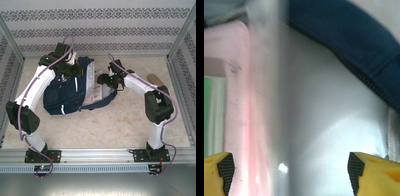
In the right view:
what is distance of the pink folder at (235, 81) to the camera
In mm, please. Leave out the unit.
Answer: 164
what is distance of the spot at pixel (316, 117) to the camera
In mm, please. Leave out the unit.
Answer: 182
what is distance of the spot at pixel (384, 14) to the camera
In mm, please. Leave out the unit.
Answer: 147
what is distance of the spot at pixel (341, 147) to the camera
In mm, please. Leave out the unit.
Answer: 171
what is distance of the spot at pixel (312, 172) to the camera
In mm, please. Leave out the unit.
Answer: 188
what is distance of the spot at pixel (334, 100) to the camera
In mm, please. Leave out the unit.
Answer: 172
